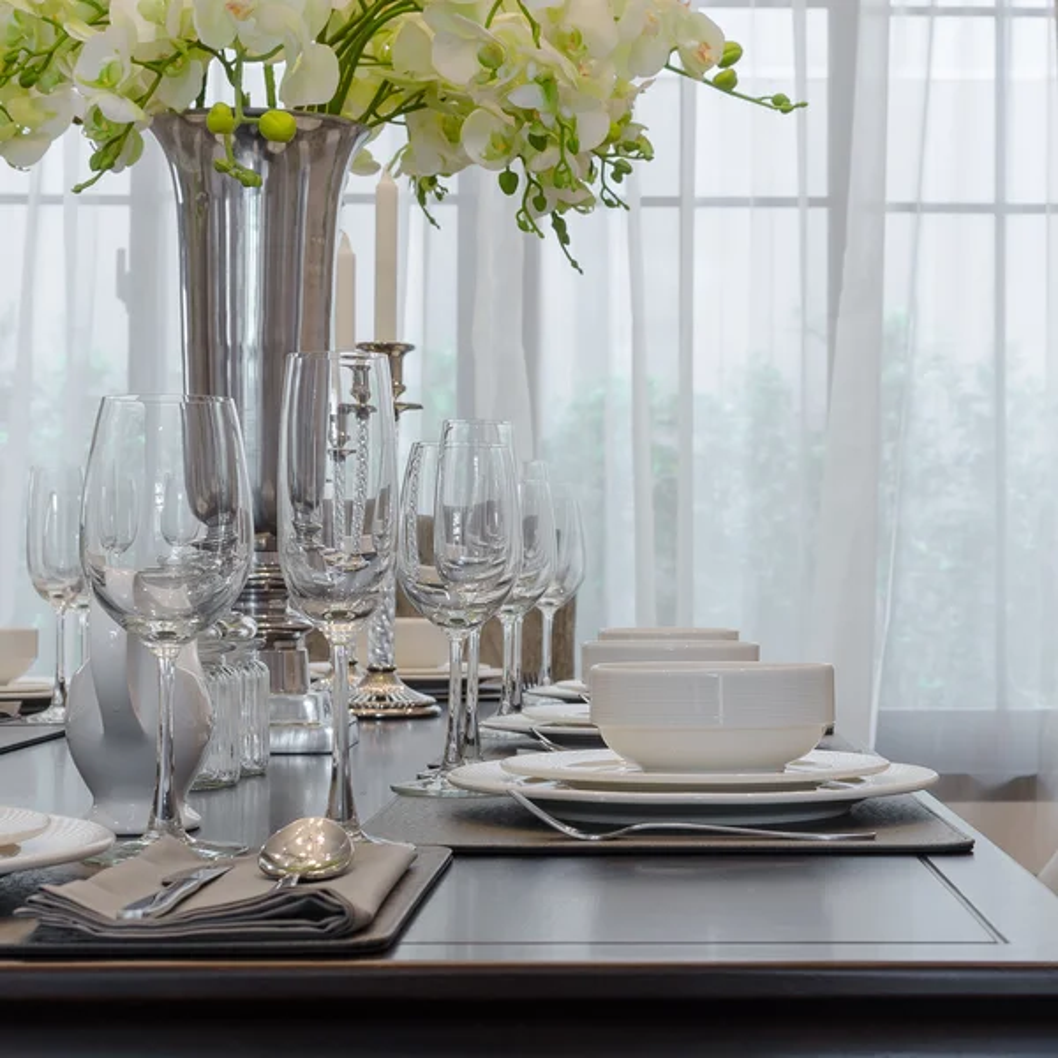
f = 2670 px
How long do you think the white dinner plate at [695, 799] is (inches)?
10 inches.
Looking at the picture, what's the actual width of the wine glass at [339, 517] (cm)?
6 centimeters.
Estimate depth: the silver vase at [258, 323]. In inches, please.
72 inches.
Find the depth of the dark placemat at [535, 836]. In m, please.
1.40 meters.
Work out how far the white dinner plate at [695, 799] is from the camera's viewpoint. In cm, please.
142 centimeters.
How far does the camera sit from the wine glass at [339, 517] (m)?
1.38 meters.
